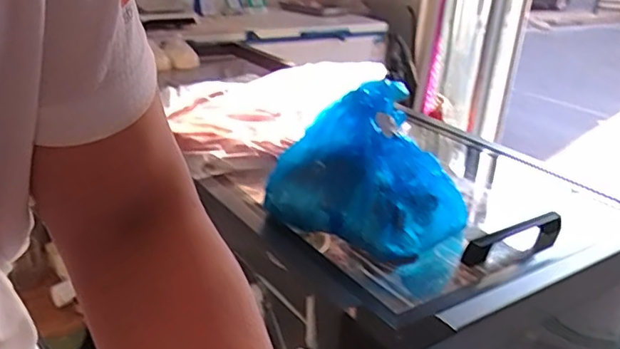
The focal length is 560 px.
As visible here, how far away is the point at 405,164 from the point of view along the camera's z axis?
1056 millimetres

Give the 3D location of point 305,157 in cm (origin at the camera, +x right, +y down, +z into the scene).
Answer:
(-0.9, -3.1, 104.8)

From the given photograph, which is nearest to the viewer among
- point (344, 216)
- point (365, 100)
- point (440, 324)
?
point (440, 324)

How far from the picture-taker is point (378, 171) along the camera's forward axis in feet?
3.35

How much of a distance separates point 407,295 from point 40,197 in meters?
1.16

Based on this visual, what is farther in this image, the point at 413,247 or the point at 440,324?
the point at 413,247

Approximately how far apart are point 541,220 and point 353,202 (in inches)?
15.00

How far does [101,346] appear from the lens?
1.063 ft

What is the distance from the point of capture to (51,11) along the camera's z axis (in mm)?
234

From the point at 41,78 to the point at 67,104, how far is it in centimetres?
1.6

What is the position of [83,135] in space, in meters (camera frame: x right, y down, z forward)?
(-0.110, -0.019, 0.275)

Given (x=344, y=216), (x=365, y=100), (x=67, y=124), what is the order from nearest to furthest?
(x=67, y=124)
(x=344, y=216)
(x=365, y=100)

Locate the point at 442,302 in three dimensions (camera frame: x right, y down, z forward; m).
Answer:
(0.200, 0.192, 0.847)

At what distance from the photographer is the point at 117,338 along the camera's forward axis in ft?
1.04

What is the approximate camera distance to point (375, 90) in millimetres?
1060

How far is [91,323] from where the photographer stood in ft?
1.08

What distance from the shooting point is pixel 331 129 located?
41.98 inches

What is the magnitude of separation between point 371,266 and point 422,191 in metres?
0.44

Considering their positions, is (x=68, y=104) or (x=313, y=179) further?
(x=313, y=179)

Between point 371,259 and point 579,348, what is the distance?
1067 mm

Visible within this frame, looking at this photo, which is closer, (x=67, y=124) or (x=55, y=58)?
(x=55, y=58)

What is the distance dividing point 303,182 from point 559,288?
53.65 inches

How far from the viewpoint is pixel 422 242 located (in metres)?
1.00
